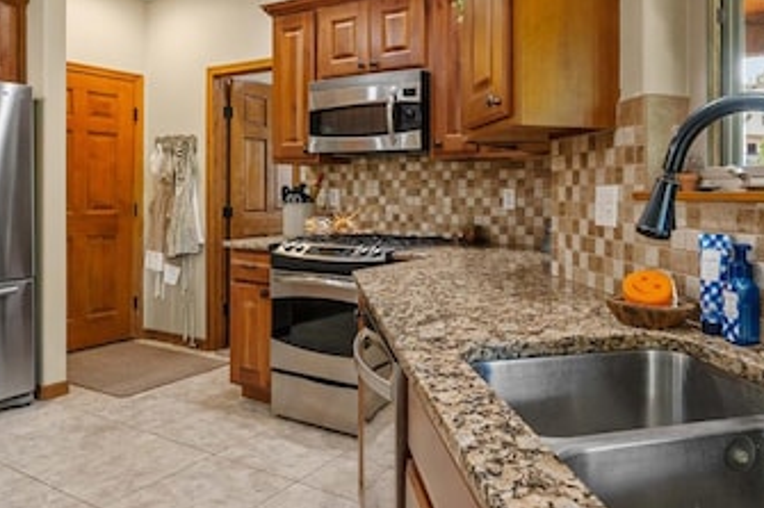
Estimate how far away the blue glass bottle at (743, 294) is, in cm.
111.4
